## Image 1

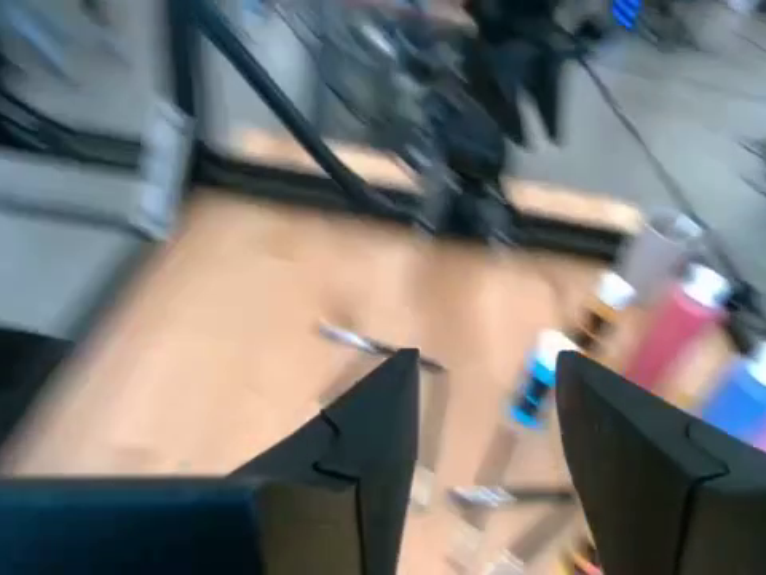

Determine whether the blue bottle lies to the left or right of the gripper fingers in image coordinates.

right

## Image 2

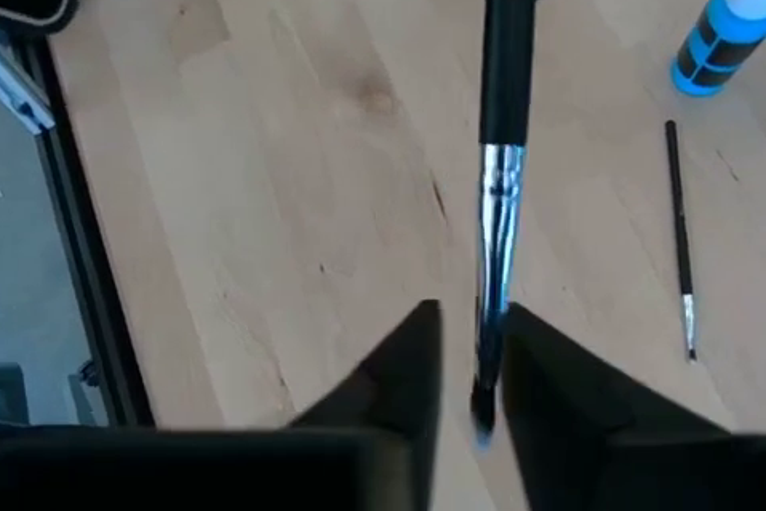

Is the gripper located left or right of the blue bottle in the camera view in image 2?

left

